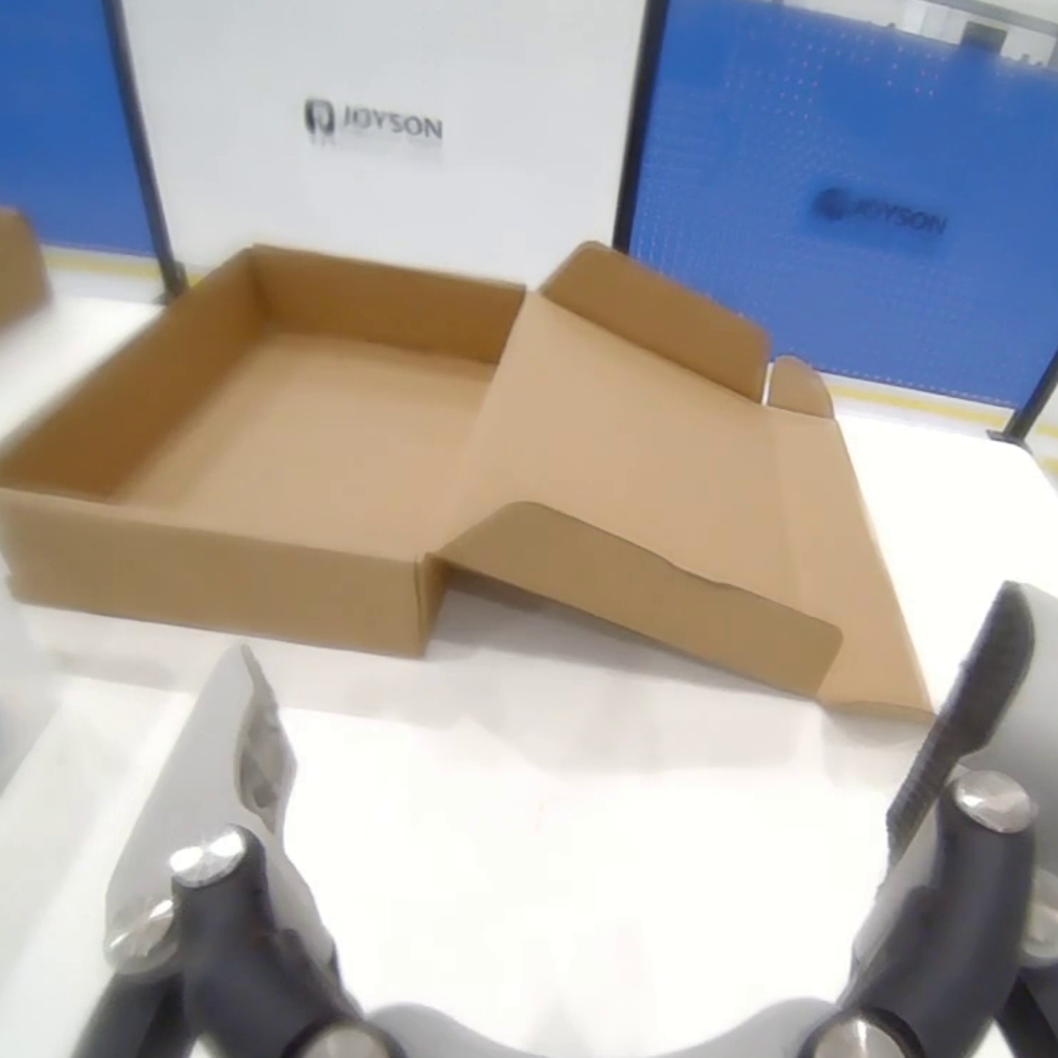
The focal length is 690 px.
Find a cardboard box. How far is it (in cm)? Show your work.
Location: (312, 437)
Edges: (68, 398), (858, 493)
Size in the image = √((858 - 68)² + (493 - 398)²) = 796 px
Real size ≈ 49.1 cm
Depth = focal length · real size / size in the image = 690 · 49.1 / 796 = 42.6 cm
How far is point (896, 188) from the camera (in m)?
1.978
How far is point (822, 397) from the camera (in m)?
0.575
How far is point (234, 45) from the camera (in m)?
1.853
